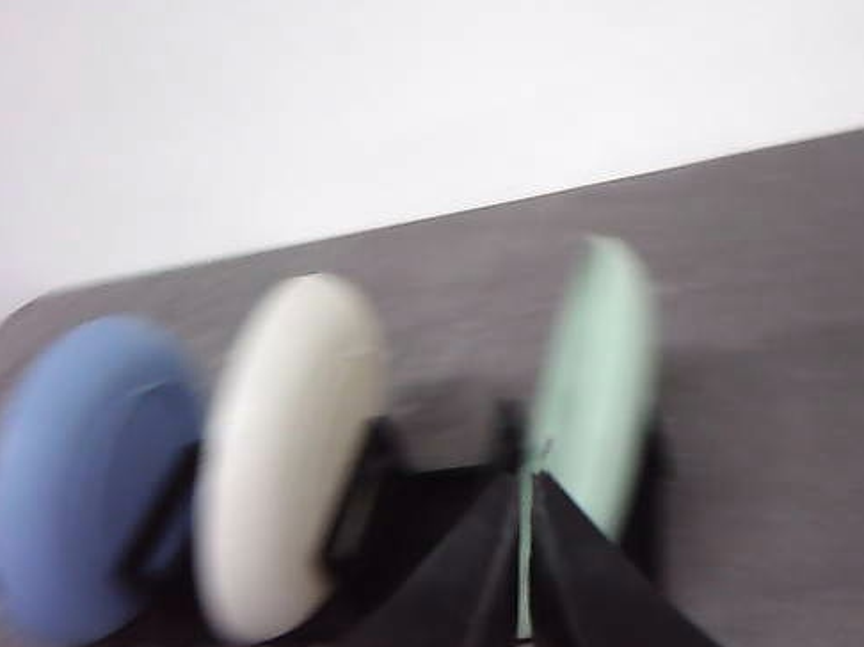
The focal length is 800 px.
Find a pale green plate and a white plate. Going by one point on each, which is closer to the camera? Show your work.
Pale green plate: at (592, 383), depth ≈ 31.0 cm
White plate: at (285, 450), depth ≈ 37.5 cm
Compare the depths: 31.0 < 37.5
Closer to the camera: pale green plate
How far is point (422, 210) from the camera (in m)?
0.847
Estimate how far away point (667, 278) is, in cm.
62.3
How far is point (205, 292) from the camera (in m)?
0.884
